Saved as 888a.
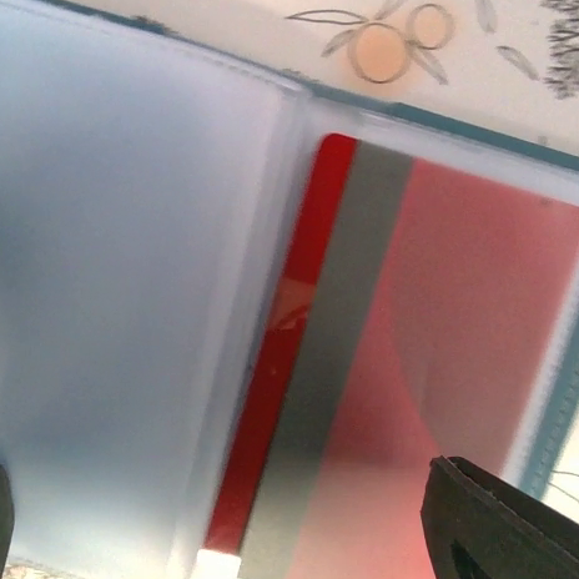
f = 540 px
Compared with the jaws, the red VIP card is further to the right in the image.
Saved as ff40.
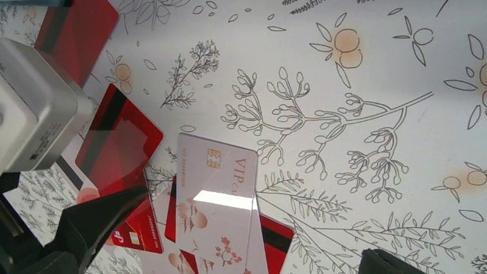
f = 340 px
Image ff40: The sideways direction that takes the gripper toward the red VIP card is left.
